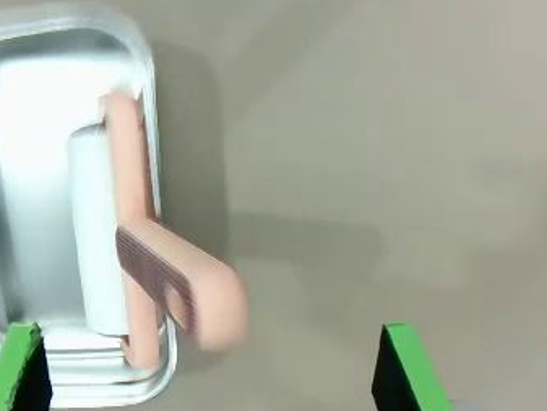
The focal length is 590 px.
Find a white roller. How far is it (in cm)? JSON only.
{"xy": [91, 195], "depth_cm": 27.1}
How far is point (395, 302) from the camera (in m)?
0.322
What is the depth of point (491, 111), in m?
0.303
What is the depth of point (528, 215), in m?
0.311
